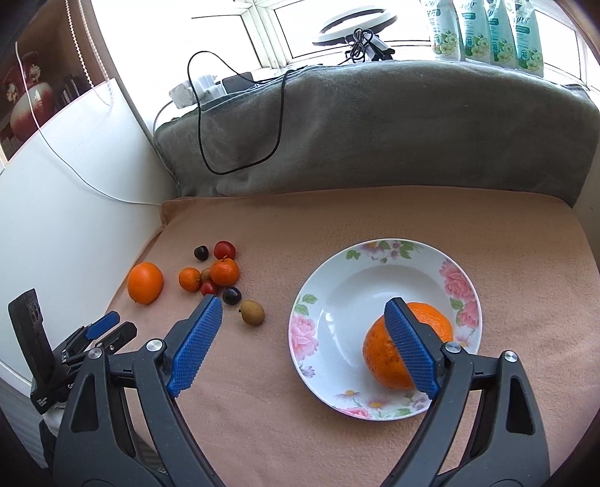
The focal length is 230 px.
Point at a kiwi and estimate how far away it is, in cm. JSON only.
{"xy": [253, 313], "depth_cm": 24.5}
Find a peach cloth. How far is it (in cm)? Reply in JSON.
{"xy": [261, 428], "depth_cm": 16.3}
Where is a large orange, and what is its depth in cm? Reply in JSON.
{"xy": [144, 280], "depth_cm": 31.7}
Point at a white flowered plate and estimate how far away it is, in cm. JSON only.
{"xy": [347, 293], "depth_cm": 23.6}
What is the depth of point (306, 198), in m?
0.375
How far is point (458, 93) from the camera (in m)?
0.181
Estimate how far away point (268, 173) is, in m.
0.359
